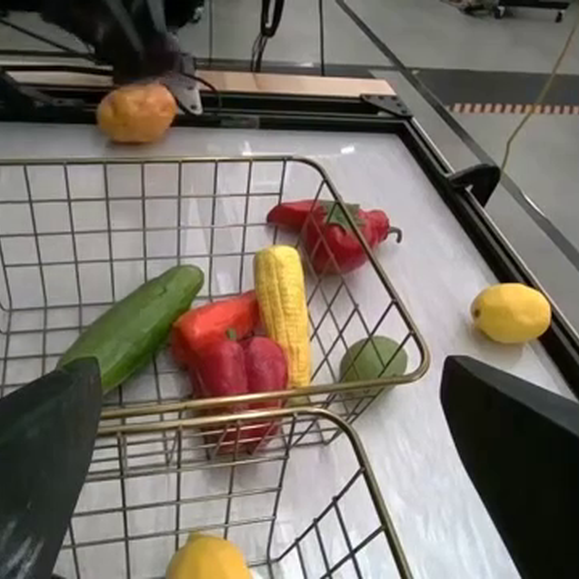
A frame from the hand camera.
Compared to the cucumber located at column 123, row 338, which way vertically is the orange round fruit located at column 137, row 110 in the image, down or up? Up.
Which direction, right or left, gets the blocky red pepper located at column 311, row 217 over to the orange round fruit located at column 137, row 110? Left.
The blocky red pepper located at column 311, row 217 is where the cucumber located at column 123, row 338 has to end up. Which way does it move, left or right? Right.
